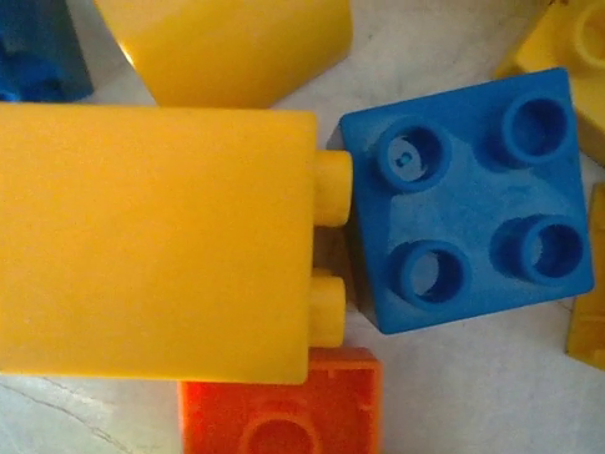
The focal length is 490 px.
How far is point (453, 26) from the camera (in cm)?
8.2
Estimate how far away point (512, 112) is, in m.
0.062
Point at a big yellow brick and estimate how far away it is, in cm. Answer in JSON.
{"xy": [147, 243], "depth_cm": 5.7}
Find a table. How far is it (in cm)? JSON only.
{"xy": [46, 425], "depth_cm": 9.3}
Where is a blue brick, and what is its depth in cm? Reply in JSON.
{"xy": [463, 198], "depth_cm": 6.6}
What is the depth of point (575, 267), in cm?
6.6
